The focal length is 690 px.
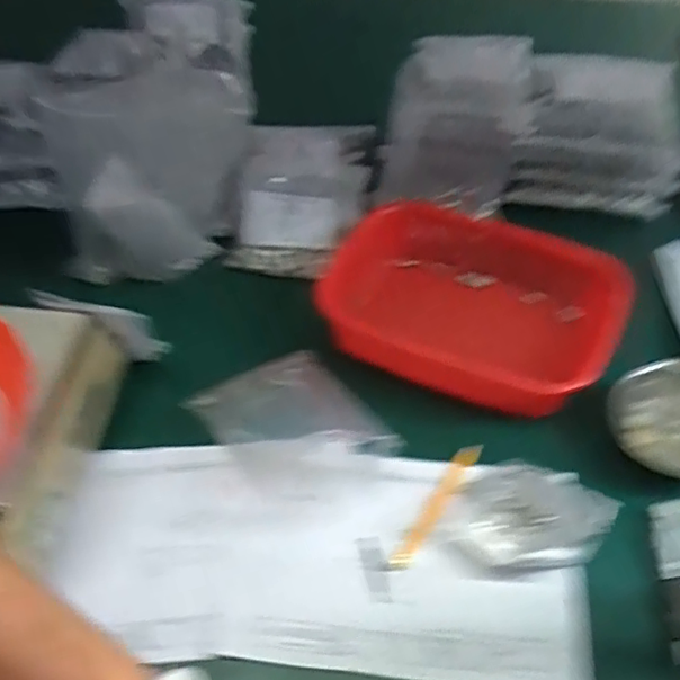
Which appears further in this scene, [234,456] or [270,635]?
[234,456]

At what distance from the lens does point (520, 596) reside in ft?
1.833

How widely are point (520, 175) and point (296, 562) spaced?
0.522 metres

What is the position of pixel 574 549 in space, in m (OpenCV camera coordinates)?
(0.204, 0.183, 0.577)

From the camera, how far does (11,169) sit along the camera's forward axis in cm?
81.5

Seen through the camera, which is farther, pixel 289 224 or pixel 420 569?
pixel 289 224

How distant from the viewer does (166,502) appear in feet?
2.029

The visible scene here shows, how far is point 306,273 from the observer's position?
0.801 metres

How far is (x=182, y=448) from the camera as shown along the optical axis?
25.92 inches

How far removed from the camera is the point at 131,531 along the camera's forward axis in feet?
1.948

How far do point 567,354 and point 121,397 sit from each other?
0.467 meters

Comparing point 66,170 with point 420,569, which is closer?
point 420,569

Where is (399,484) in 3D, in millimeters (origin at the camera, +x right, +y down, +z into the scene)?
(56, 138, 639)

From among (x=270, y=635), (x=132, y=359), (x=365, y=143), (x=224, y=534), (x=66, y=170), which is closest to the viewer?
(x=270, y=635)

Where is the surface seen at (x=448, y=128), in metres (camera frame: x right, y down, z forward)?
(0.122, -0.231, 0.820)

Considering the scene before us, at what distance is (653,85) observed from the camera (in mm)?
843

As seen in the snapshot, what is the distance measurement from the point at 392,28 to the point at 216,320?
0.618 m

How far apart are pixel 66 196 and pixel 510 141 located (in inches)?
20.05

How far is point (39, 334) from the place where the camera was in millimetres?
627

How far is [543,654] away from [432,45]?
0.649 meters

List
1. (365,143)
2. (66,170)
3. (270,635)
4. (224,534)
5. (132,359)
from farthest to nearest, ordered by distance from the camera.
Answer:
(365,143)
(66,170)
(132,359)
(224,534)
(270,635)

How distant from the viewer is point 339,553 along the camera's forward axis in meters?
0.587

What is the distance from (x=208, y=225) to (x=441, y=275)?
267mm
